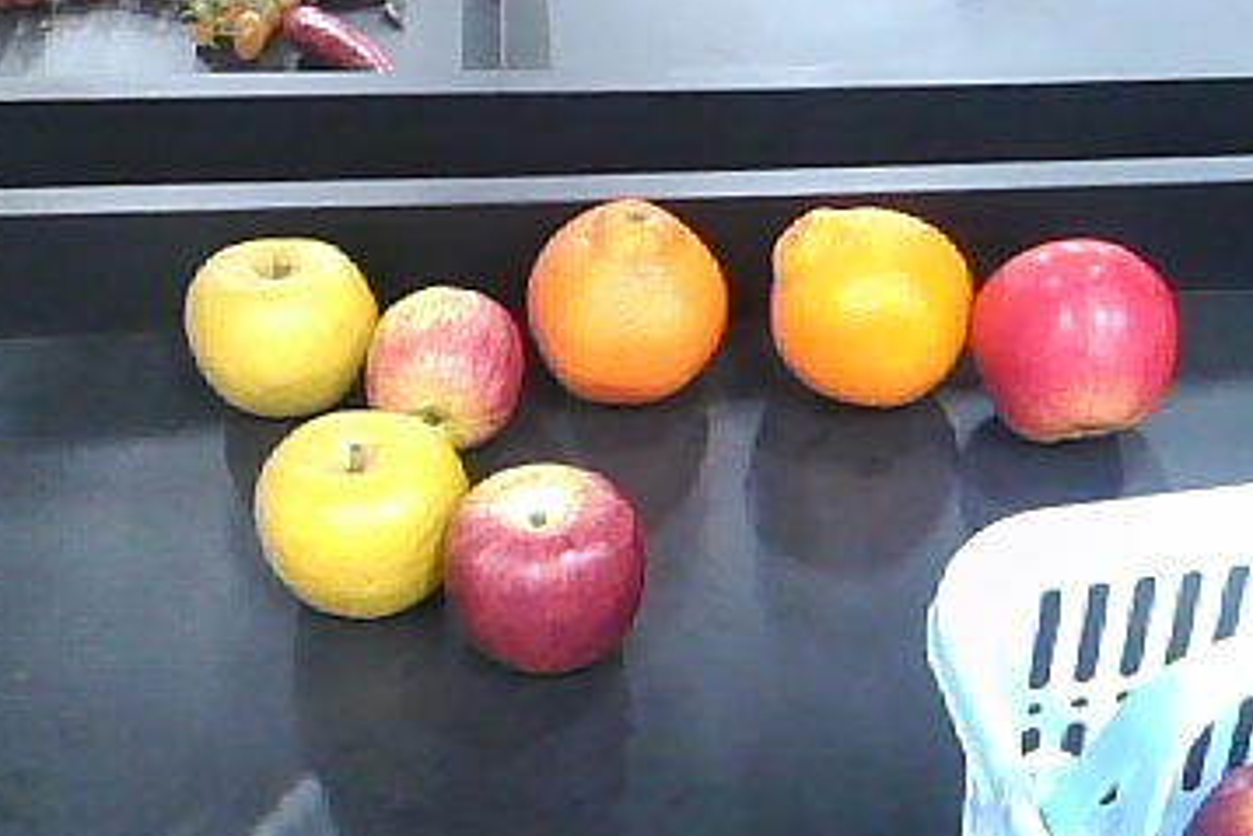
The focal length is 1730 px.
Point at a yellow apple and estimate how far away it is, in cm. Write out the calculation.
Position in the image: (285, 313)
Edge pixels: (187, 327), (372, 327)
Size in the image = 372 - 187 = 185 px
Physical size ~ 7.8 cm
Distance from the camera = focal length * physical size / size in the image = 1730 * 7.8 / 185 = 72.9 cm
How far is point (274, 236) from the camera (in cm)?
81.1
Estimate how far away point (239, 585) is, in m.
0.705
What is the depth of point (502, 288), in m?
0.848
